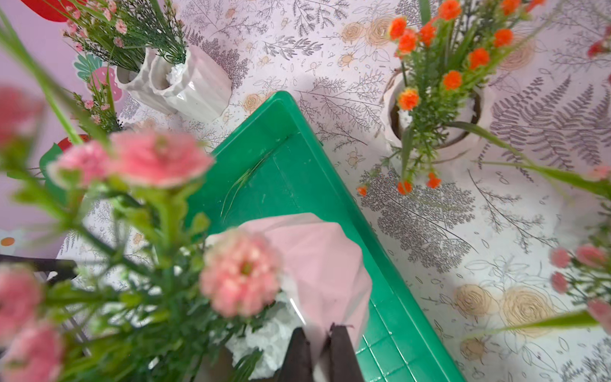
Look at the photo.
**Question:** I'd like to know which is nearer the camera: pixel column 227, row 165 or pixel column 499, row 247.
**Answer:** Pixel column 499, row 247 is nearer.

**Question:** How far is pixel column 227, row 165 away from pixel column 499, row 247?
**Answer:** ~12.6 inches

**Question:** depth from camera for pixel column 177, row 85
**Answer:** 14.2 inches from the camera.

